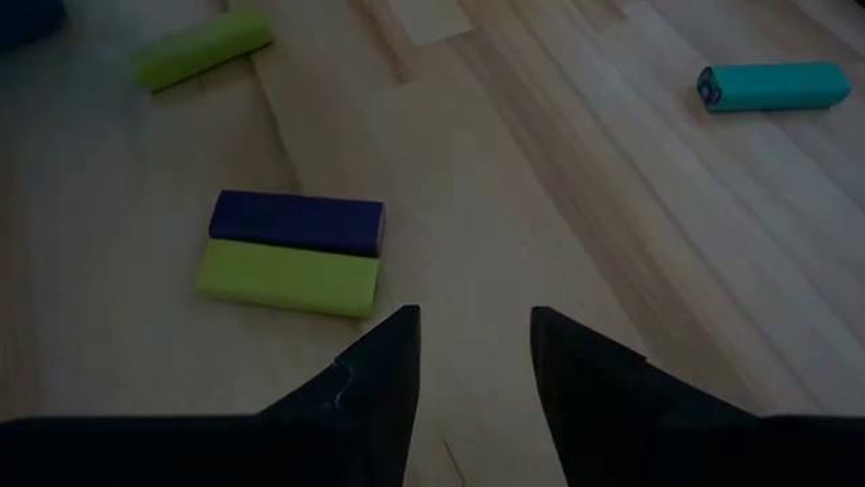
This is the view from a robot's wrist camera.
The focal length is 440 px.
**Tap the cyan block at 773,88 on its right side, camera view. Does the cyan block at 773,88 end up farther or closer, relative to the yellow-green block at 287,276?**
Closer.

**Measuring how far the cyan block at 773,88 is from the yellow-green block at 287,276, with the tape's end hooked on the cyan block at 773,88, which way does the tape run across the photo: right or left?**
Left.

